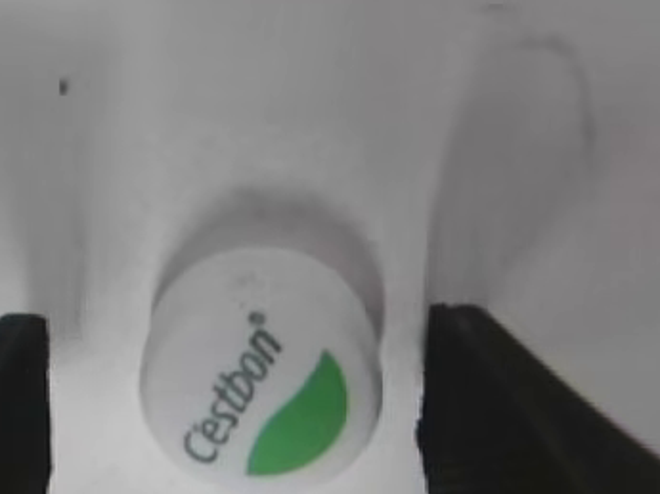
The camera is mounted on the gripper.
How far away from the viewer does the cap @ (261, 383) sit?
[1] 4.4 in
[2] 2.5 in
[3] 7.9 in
1
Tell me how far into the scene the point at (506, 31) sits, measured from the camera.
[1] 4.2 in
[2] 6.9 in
1
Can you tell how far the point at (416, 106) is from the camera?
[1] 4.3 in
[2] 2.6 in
1
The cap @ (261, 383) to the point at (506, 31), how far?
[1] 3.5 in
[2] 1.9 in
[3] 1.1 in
2
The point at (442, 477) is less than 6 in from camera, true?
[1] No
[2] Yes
2
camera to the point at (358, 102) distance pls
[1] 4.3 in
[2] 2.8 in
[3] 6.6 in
1
